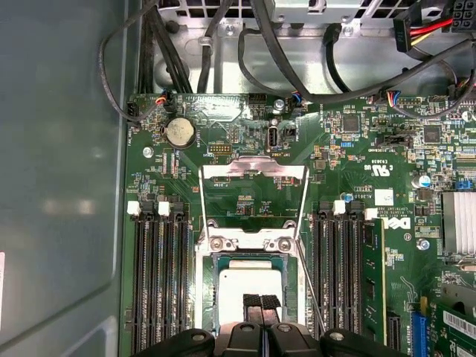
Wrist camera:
For the coin battery, the width is 2.1 centimeters.
